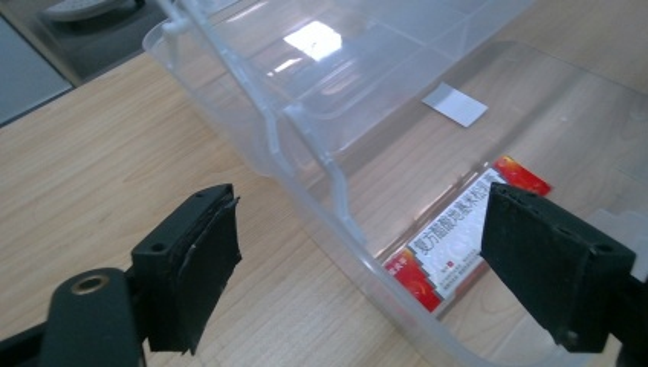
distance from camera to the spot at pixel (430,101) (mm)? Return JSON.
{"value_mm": 319}
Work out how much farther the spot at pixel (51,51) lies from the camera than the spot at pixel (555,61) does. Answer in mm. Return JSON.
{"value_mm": 892}
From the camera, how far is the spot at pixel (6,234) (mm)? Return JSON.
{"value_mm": 295}
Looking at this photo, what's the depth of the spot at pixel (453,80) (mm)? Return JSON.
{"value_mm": 332}
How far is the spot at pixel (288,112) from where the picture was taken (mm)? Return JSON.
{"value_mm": 333}
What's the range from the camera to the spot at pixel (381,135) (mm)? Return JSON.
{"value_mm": 306}
